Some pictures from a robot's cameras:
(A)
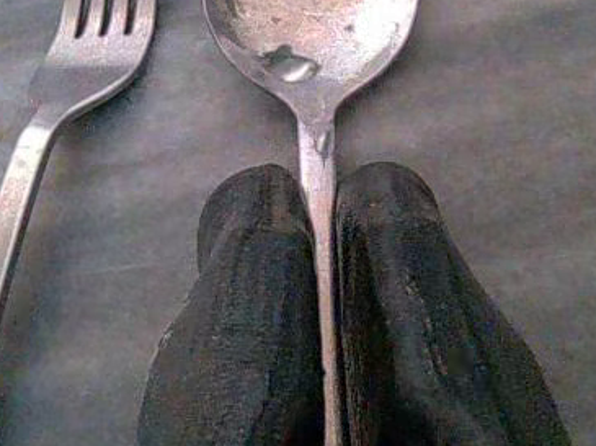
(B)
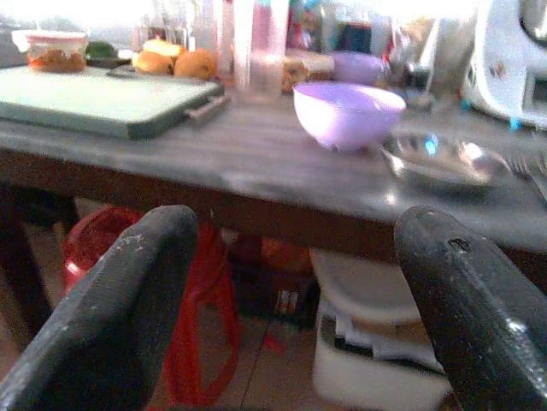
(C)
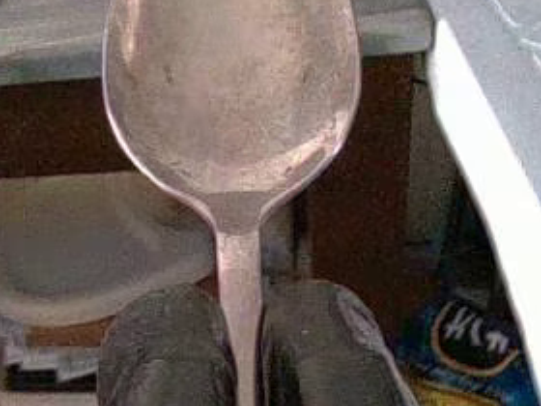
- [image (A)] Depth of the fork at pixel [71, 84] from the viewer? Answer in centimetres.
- 12 centimeters.
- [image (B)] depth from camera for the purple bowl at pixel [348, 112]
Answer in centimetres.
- 37 centimeters.
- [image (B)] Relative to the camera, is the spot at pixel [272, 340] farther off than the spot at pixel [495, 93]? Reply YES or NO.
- YES.
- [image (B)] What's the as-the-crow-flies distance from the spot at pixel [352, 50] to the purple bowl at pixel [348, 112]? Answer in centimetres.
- 54 centimeters.
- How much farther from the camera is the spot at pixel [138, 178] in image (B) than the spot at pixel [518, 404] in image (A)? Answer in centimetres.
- 29 centimeters.
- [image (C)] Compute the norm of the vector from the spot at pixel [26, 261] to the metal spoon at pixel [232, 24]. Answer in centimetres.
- 89 centimeters.
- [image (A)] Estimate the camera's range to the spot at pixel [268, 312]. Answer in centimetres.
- 7 centimeters.
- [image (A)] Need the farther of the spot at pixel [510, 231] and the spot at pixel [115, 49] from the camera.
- The spot at pixel [115, 49].
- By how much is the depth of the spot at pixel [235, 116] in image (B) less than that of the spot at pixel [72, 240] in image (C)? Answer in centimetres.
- 47 centimeters.
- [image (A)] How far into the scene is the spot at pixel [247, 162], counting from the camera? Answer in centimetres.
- 11 centimeters.
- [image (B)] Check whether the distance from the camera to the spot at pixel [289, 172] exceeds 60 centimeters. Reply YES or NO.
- NO.
